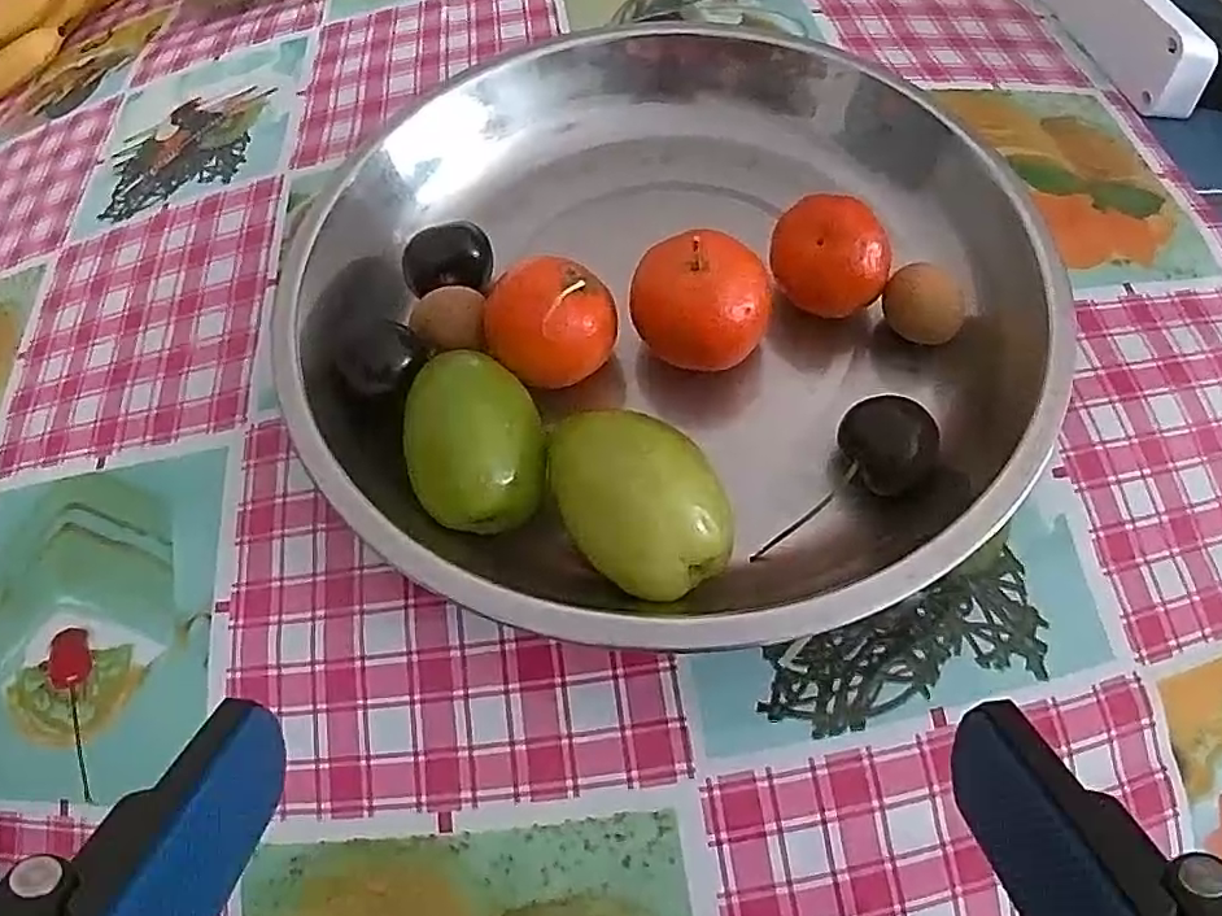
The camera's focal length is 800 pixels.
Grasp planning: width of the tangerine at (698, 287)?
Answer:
Just about 3.8 cm.
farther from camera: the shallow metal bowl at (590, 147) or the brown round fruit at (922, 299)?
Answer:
It's the shallow metal bowl.
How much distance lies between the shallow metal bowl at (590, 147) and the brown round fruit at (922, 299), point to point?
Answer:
About 13.7 cm apart.
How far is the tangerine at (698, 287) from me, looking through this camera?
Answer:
It's roughly 20.5 cm from the lens.
